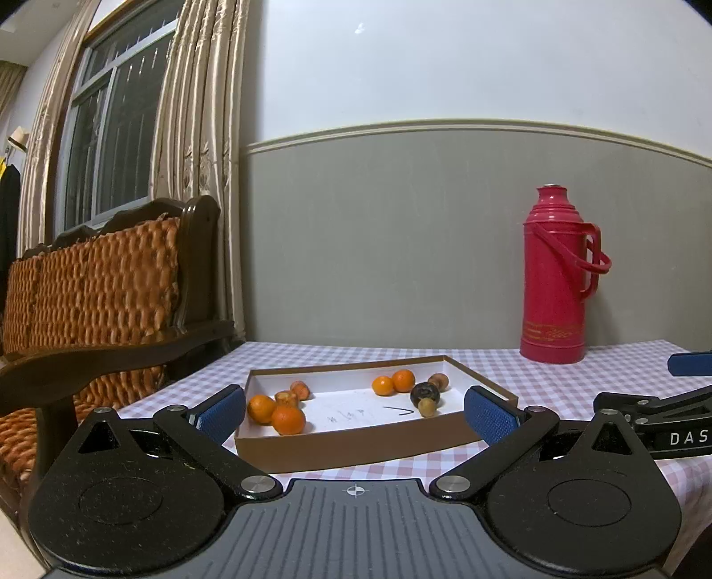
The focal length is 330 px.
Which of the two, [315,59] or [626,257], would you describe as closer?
[626,257]

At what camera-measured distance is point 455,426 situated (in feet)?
1.117

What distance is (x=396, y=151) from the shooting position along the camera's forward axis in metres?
0.753

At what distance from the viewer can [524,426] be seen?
82mm

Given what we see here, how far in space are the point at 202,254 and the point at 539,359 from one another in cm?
82.2

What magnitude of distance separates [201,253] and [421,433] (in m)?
0.695

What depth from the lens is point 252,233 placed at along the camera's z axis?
34.17 inches

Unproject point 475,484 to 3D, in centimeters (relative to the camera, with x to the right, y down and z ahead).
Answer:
(2.5, 3.8, 6.0)

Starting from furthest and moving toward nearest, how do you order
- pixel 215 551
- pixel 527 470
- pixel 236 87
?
pixel 236 87
pixel 527 470
pixel 215 551

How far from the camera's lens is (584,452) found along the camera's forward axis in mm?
62

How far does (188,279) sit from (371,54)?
2.588 feet

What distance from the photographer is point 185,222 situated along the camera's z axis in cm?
72.2

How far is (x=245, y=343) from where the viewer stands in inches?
33.40

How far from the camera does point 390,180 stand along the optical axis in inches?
30.20

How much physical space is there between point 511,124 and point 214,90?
0.826 m

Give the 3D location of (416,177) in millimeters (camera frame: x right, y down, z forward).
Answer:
(142, -311, 751)

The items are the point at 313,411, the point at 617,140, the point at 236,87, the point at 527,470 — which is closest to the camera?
the point at 527,470

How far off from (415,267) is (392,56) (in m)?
0.608

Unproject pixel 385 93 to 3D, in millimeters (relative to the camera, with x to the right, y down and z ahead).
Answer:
(75, -567, 756)

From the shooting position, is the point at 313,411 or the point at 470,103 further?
the point at 470,103

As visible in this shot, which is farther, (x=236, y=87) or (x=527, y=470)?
(x=236, y=87)

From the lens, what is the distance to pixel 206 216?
2.530 ft

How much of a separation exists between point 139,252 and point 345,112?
668 millimetres
